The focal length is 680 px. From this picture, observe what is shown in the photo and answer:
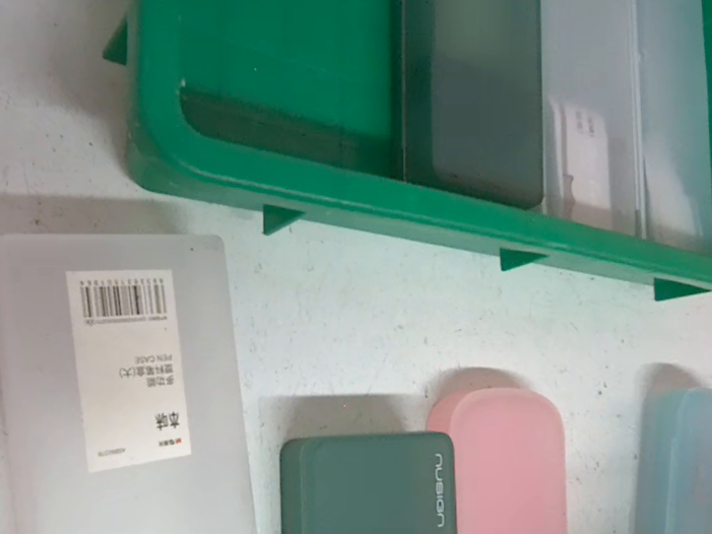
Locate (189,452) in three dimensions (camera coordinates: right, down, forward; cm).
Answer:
(-5.3, 5.5, 20.6)

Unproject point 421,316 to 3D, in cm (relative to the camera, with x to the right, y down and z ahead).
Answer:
(2.8, 2.2, 30.5)

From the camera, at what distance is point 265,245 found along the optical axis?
26.4cm

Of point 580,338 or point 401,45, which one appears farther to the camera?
point 580,338

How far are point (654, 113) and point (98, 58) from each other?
0.296 m

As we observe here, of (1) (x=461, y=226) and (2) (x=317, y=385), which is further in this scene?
(2) (x=317, y=385)

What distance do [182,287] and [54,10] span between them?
97 millimetres

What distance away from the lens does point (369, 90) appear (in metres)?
0.304

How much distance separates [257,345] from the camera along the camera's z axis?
0.254 metres

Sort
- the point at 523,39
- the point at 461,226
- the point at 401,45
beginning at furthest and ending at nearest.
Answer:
the point at 523,39 → the point at 401,45 → the point at 461,226

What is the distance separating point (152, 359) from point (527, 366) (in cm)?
20.1

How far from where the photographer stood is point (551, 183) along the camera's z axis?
0.334 metres

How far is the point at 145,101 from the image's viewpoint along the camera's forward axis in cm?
18.1

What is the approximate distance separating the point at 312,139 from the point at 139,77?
0.349ft

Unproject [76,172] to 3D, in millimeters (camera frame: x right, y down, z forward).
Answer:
(-93, -28, 226)

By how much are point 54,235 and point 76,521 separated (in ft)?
0.284

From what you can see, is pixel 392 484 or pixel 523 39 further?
pixel 523 39

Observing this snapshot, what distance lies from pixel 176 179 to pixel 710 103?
361 millimetres

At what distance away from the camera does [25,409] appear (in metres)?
0.180

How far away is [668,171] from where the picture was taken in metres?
0.399

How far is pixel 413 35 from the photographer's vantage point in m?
0.304

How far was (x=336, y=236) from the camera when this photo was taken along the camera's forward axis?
28.5 cm

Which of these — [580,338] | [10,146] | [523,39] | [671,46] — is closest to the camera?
[10,146]
